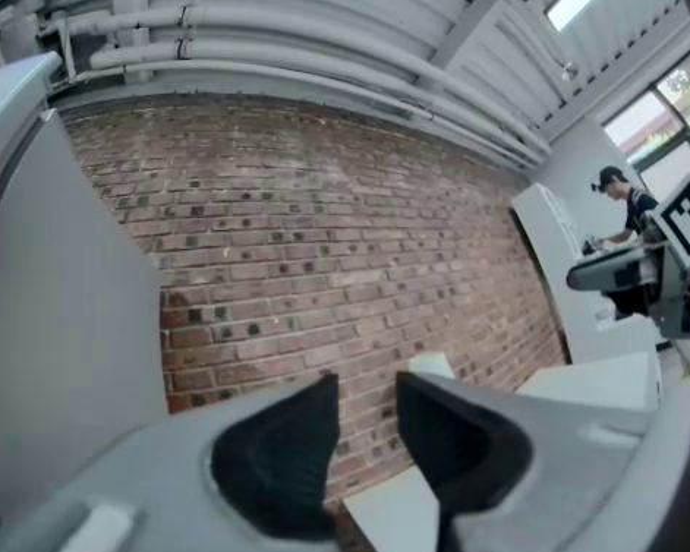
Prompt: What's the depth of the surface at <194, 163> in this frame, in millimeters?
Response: I'd estimate 697 mm.

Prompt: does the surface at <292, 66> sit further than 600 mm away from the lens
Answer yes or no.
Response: Yes

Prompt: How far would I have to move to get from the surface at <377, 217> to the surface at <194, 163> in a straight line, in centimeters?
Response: Around 76.6 cm.

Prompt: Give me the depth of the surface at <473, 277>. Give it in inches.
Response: Somewhere near 39.6 in.

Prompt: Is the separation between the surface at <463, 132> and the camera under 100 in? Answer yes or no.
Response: Yes

